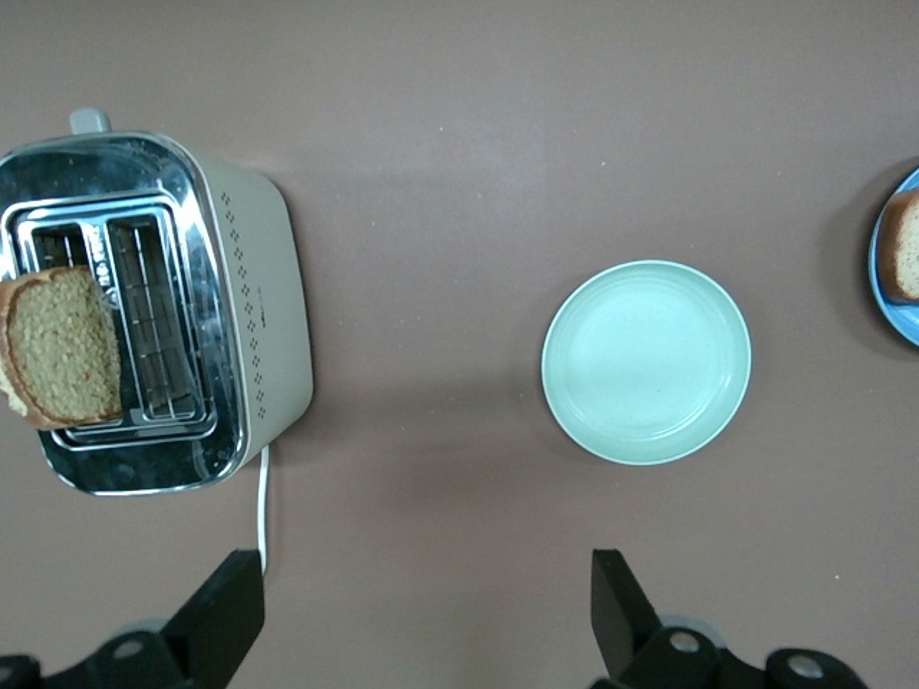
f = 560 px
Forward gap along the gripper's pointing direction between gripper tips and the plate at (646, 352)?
~15.2 inches.
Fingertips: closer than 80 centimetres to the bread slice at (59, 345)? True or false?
True.
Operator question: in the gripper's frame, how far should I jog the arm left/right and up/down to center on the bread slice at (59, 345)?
10.1 inches to the left, 1.9 inches up.
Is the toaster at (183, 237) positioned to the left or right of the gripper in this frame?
Left.
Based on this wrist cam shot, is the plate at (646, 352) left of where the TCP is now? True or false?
False.
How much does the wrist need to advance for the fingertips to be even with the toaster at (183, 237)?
~8.3 inches.
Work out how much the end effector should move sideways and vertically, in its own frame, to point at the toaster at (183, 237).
6.9 inches to the left, 4.7 inches up.
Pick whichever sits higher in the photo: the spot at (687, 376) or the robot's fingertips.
The spot at (687, 376).
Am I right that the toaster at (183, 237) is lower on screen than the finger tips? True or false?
False.
